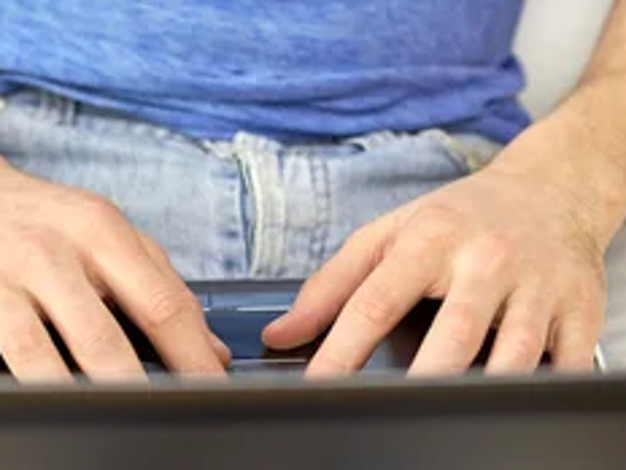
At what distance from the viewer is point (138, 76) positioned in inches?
38.9

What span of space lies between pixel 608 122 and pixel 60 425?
52cm

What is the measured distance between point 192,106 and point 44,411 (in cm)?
49

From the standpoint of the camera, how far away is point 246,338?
760mm

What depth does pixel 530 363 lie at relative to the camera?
2.50 ft

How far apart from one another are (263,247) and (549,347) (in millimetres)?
208

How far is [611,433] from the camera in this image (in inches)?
22.5

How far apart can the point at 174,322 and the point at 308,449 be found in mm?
177

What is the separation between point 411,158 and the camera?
100cm

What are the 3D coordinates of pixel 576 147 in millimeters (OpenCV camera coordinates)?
(145, -49, 942)

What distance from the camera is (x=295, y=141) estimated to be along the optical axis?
102cm

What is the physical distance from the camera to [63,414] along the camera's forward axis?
20.7 inches

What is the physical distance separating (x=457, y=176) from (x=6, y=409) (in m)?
0.55

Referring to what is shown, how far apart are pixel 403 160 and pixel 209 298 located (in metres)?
0.26

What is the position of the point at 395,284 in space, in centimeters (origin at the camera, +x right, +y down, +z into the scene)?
(4, 2, 77)

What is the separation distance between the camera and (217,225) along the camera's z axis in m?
0.95

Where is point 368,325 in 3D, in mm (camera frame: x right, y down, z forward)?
(24, 40, 742)

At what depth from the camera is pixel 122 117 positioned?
1004mm
